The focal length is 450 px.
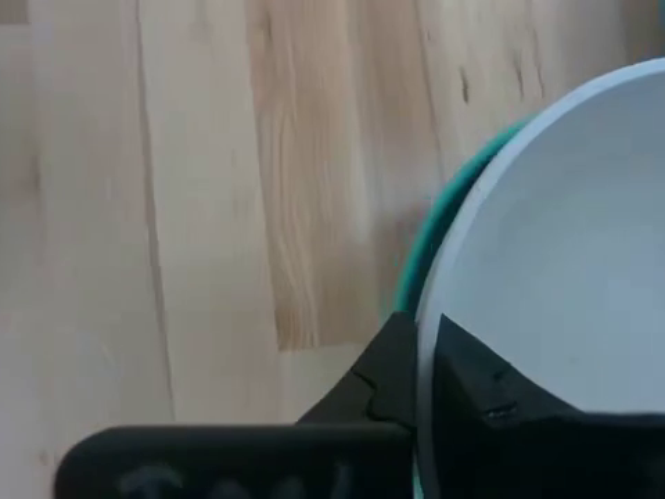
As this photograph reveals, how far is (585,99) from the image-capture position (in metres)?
0.097

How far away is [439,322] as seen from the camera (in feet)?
0.303

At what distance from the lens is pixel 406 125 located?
0.196 m

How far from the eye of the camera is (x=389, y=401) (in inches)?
2.49

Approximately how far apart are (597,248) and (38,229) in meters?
0.204

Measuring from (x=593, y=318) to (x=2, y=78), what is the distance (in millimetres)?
238

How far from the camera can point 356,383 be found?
0.069 metres

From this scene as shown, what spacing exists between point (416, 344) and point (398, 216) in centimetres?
11.2

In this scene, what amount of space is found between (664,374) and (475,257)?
0.072 m

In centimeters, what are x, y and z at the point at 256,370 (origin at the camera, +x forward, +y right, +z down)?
(18.5, -3.0, 4.9)

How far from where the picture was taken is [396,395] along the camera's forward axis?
0.065 meters

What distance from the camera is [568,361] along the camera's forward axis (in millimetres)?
123

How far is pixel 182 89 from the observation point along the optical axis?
19.5 cm

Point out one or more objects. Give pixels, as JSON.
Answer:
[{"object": "cyan-blue bowl", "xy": [426, 246]}]

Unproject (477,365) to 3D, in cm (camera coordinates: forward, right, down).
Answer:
(7.4, 2.4, 2.0)
